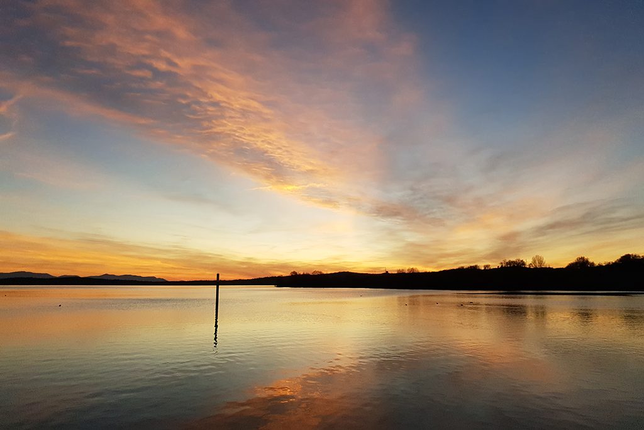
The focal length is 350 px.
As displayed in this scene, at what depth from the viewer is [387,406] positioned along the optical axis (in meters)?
15.2

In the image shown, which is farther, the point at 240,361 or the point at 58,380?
the point at 240,361

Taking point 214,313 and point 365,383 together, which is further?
point 214,313

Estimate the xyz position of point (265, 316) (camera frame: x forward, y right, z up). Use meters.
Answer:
(53.69, -8.69, -15.56)

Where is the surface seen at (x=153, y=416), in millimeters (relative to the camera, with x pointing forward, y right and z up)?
(13977, -6715, -8003)

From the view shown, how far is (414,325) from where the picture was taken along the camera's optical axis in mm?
43375

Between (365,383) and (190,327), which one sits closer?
(365,383)

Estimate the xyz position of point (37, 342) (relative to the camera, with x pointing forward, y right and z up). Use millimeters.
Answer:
(30484, -24684, -11019)

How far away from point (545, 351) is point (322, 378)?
18.7 m

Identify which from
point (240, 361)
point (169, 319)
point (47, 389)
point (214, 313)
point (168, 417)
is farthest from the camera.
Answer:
point (214, 313)

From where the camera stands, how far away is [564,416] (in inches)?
560

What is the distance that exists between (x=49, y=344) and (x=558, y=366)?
3860cm

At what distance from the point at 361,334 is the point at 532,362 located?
53.4ft

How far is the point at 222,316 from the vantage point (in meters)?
54.4

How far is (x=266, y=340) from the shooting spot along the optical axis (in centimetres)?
3219

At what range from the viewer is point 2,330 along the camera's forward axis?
37125 mm

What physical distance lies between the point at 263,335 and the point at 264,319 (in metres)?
15.4

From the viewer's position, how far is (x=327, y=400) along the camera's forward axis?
15.8 m

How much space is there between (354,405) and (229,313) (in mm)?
47286

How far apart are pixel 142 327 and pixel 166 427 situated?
105 feet

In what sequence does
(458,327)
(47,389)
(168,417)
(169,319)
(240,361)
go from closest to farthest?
(168,417), (47,389), (240,361), (458,327), (169,319)

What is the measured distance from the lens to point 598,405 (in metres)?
15.6

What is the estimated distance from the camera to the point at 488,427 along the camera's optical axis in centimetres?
1307
